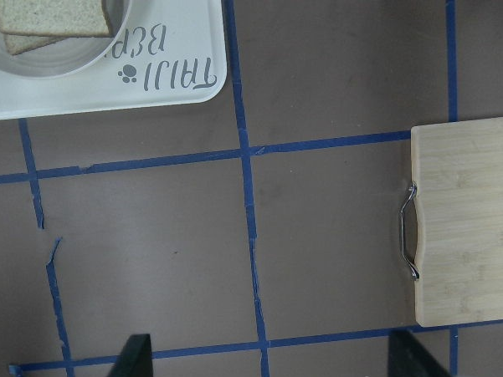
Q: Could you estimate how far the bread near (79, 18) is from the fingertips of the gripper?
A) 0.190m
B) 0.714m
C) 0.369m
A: C)
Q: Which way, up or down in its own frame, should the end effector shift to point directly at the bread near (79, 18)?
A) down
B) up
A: B)
